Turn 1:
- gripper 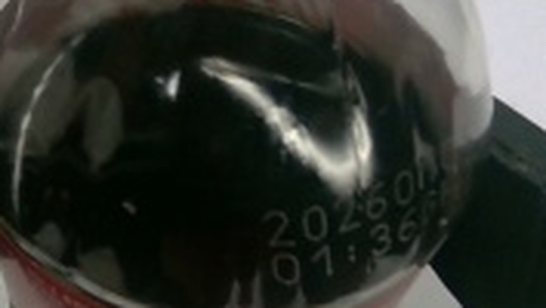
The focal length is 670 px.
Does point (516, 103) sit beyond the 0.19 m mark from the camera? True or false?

True

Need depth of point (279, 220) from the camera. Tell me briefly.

Somewhere near 0.066 m.

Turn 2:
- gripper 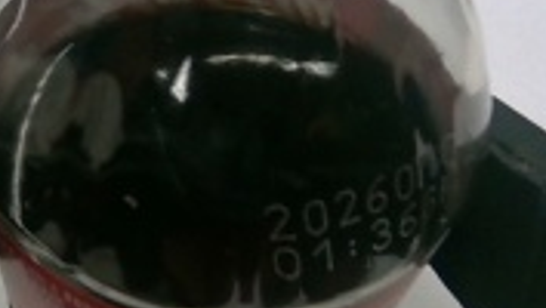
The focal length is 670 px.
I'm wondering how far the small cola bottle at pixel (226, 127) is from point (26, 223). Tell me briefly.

0.023 m or so.

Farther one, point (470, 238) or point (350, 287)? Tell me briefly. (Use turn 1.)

Point (470, 238) sits farther back.

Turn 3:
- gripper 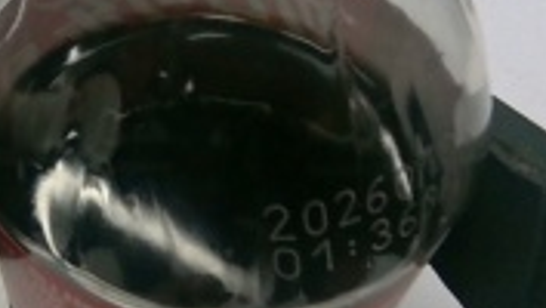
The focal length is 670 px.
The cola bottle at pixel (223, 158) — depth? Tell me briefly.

Somewhere near 0.061 m.

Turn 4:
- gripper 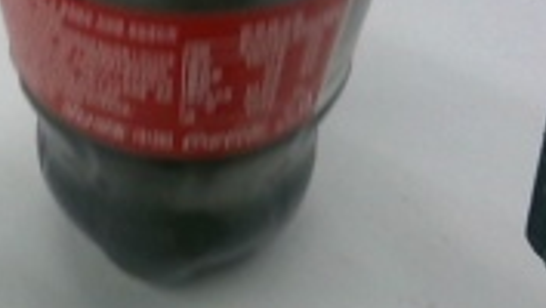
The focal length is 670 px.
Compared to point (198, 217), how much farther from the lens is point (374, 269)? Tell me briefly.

That's about 0.034 m.

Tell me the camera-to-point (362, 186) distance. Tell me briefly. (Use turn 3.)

Roughly 0.066 m from the viewpoint.

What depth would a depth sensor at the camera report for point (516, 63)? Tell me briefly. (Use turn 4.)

Maybe 0.216 m.

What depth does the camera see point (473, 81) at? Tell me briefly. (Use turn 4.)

It's roughly 0.211 m from the lens.

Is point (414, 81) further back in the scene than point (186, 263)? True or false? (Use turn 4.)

True

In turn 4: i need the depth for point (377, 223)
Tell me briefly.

The camera is 0.181 m from point (377, 223).

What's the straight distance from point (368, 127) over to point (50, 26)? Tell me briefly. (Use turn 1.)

About 0.032 m apart.

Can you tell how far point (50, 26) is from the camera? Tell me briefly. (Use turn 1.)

About 0.063 m.

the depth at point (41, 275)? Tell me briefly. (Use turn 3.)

0.067 m, roughly.

